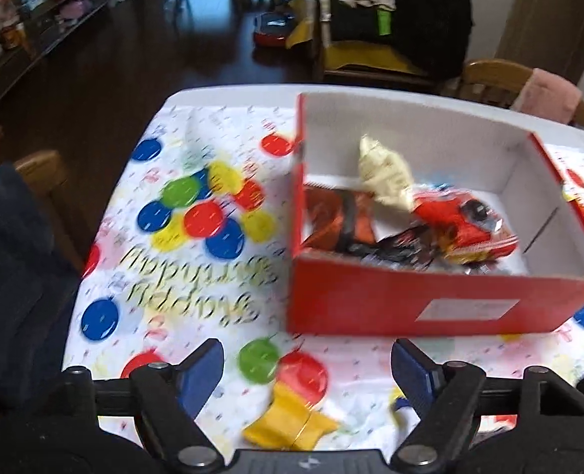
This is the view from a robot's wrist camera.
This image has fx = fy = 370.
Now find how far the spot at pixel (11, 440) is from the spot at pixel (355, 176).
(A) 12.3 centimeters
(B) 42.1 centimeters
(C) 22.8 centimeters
(B)

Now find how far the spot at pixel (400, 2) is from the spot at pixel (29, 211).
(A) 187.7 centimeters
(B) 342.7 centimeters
(A)

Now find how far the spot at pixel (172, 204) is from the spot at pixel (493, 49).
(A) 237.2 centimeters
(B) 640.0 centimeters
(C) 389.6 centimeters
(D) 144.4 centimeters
(A)

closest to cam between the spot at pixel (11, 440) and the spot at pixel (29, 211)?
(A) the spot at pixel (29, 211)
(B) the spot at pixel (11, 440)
(B)

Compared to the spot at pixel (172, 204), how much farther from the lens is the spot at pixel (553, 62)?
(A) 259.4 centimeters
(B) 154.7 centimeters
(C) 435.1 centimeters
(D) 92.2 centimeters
(B)

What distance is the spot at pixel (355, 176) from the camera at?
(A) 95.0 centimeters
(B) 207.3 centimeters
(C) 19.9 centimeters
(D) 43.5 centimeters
(D)

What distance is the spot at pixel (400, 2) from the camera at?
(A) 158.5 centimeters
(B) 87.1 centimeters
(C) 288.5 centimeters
(A)

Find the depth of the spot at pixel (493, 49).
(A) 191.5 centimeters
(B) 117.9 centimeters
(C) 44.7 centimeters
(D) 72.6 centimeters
(A)

